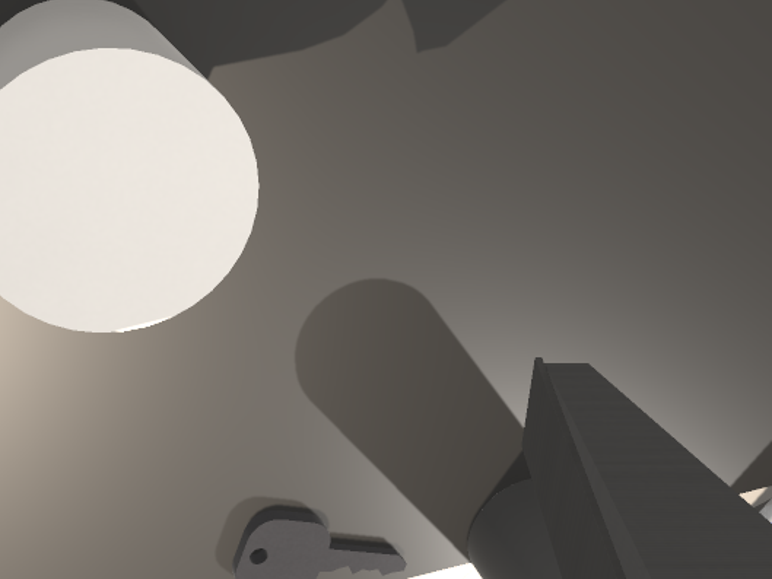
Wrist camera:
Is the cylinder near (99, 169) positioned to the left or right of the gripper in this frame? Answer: Left.
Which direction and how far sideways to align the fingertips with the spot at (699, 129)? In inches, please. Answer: Right by 3.6 in.
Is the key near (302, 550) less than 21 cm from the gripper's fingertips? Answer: Yes.
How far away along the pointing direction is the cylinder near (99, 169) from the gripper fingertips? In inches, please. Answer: Approx. 0.6 in.
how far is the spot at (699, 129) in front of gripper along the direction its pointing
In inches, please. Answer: Approx. 3.7 in.
